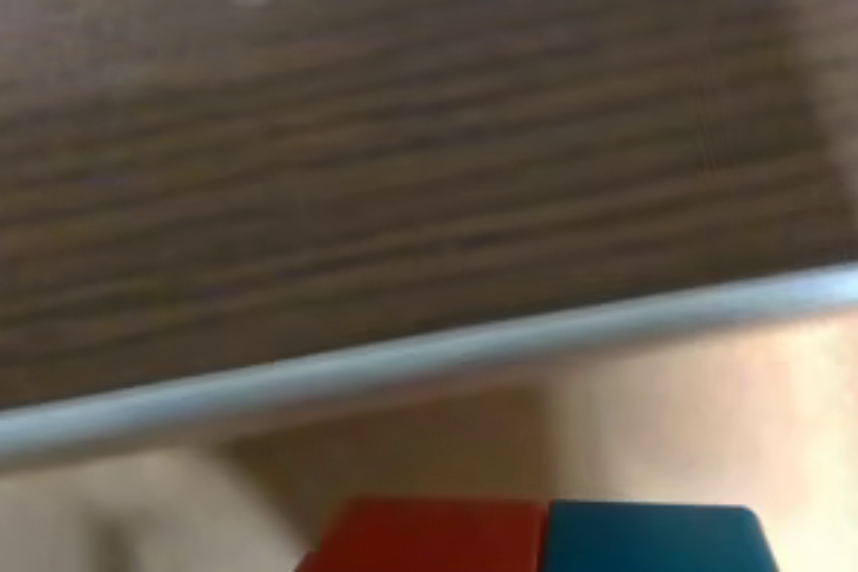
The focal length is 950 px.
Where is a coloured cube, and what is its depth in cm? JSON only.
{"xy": [634, 553], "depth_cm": 9.9}
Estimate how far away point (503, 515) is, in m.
0.104
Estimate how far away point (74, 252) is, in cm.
16.6
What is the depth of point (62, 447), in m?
0.160
